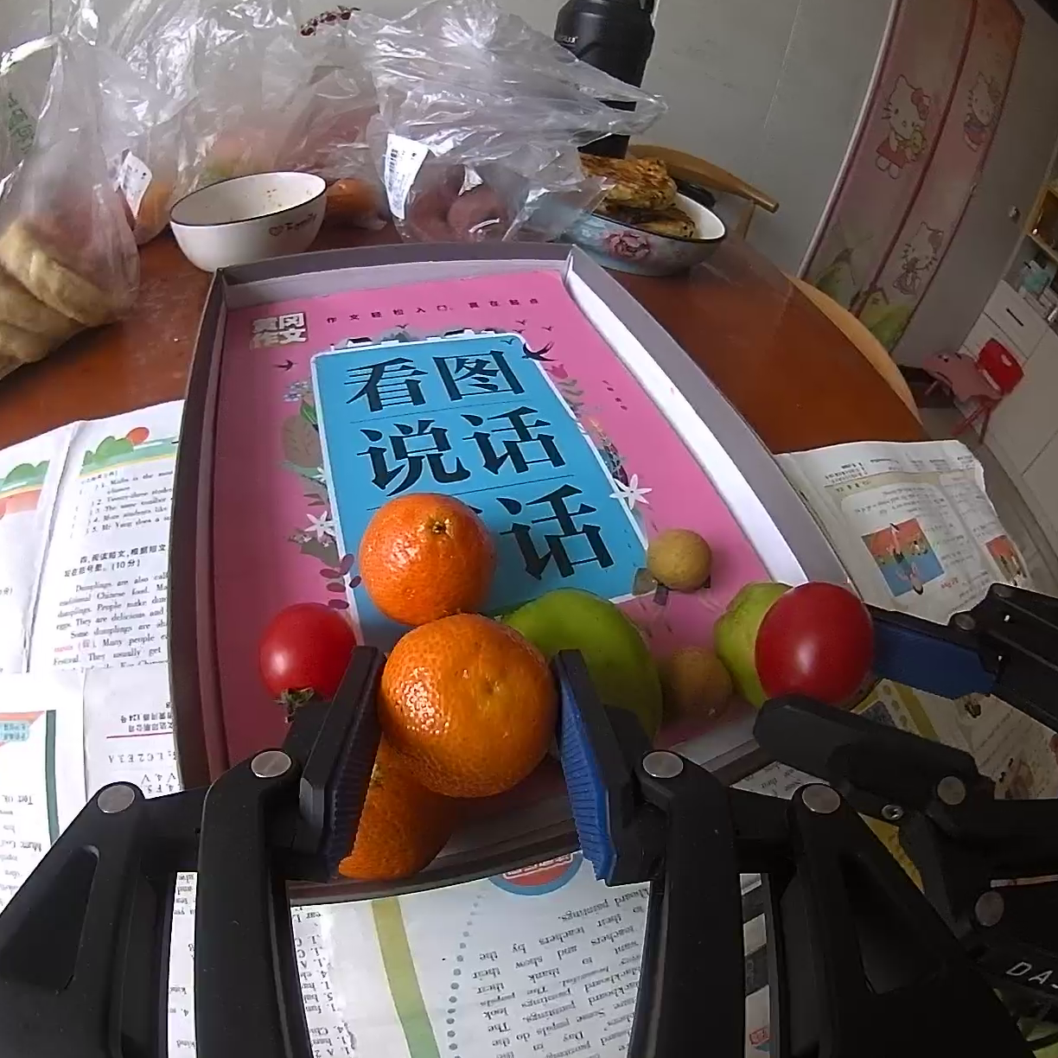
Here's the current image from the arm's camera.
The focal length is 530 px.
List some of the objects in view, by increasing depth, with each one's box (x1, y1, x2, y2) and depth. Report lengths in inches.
1. green fruit: [503, 589, 662, 737], 5.1 in
2. green fruit: [714, 582, 790, 708], 6.1 in
3. white bowl: [170, 171, 327, 271], 10.4 in
4. clear plastic bag: [277, 6, 388, 229], 13.5 in
5. flatbread: [580, 153, 677, 214], 14.0 in
6. flatbread: [631, 207, 698, 239], 14.8 in

